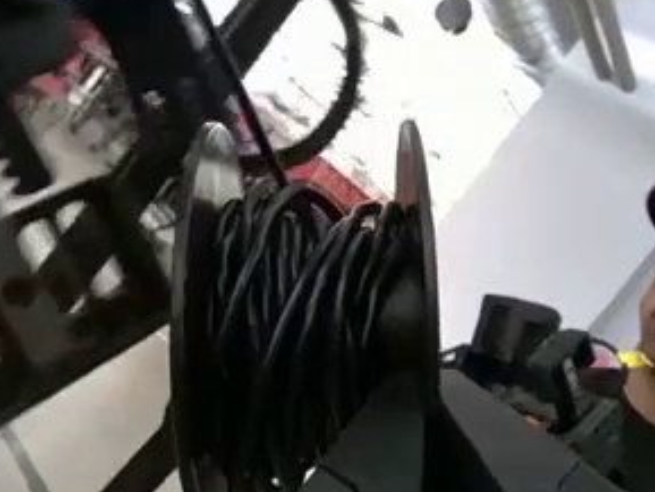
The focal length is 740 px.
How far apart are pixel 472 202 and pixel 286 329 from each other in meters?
3.615

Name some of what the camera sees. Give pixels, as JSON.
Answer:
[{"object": "wire-wound reel", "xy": [298, 350]}]

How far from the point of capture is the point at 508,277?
341.9 cm

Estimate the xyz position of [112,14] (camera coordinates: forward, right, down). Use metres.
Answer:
(0.178, -0.051, -0.055)

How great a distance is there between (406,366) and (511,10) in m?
3.829

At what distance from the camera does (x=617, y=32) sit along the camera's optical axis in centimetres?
328.2

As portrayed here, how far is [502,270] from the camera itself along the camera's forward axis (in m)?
3.447

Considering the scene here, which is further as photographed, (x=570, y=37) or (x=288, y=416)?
(x=570, y=37)

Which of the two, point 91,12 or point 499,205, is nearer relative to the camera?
point 91,12

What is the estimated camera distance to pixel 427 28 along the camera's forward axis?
4.234 meters

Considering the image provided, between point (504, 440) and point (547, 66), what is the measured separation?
3937 millimetres

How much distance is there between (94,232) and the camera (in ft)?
0.554

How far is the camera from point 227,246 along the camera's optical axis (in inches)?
4.78

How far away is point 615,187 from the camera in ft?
10.851

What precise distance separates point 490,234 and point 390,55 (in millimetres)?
1376

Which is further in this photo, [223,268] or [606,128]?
[606,128]

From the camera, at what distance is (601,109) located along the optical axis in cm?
346.4

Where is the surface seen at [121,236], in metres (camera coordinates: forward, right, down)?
(0.171, -0.047, -0.002)
